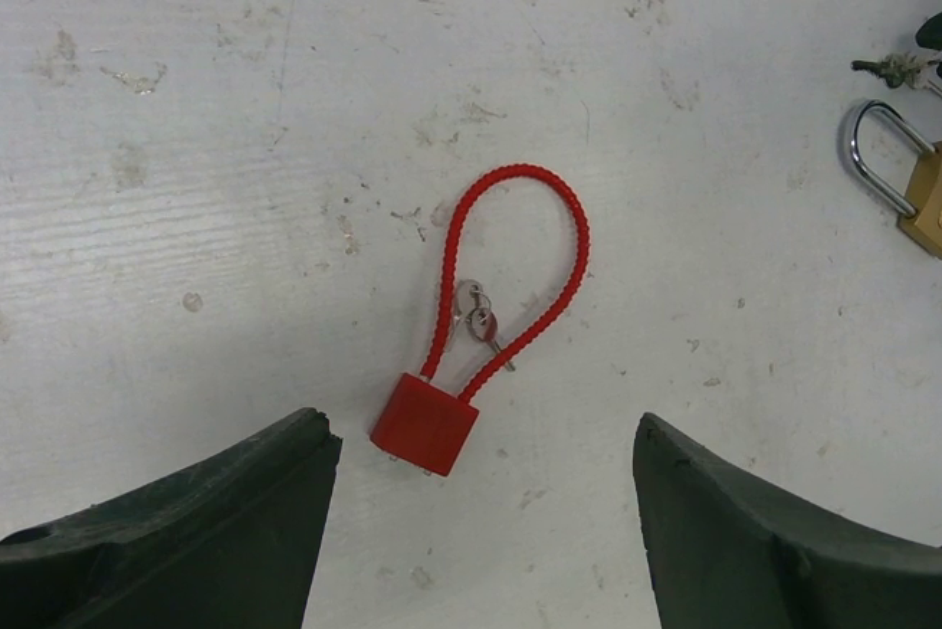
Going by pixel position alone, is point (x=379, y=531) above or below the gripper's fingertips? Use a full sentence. In the picture, point (x=379, y=531) is below the gripper's fingertips.
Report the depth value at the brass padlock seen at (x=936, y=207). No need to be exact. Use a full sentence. The distance between the lens and the brass padlock seen at (x=936, y=207) is 365 mm.
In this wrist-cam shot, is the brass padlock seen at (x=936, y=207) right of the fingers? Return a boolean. true
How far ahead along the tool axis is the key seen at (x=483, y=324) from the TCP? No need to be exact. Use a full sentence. The remaining forward travel before the fingers are even with the key seen at (x=483, y=324) is 96 mm.
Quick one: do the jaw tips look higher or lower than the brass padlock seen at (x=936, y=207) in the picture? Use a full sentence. The jaw tips are lower in the picture.
